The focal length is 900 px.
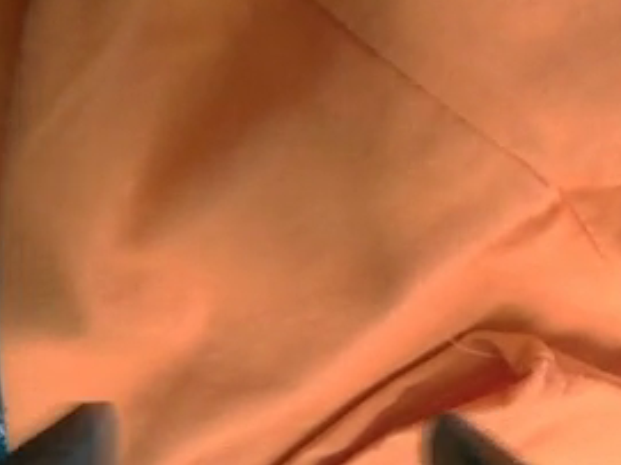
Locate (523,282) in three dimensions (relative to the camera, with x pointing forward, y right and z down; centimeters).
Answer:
(18.4, 4.3, 1.1)

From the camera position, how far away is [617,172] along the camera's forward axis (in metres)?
0.162

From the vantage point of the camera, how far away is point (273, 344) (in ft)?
0.571

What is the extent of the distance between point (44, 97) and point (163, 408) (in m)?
0.077

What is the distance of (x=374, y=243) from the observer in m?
0.160

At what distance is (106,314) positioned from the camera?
0.156 metres

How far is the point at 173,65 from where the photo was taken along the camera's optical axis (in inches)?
5.49

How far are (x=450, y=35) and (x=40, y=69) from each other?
0.204 feet

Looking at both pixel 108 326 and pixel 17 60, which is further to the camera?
pixel 108 326

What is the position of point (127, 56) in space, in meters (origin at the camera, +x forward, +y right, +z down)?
(0.136, -0.028, -0.026)

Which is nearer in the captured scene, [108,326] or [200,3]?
[200,3]

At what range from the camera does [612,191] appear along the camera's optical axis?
16.8cm

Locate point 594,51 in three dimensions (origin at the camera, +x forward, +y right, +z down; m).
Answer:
(0.145, 0.045, -0.028)

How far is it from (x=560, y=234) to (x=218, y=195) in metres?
0.069

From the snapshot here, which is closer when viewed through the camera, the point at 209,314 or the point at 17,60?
the point at 17,60

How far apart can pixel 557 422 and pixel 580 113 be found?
0.087 metres

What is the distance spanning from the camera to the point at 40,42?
0.428 feet

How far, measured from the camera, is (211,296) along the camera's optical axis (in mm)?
164

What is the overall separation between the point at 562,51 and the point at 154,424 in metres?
0.110

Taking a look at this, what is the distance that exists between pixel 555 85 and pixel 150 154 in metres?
0.066

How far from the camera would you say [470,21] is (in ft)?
0.462
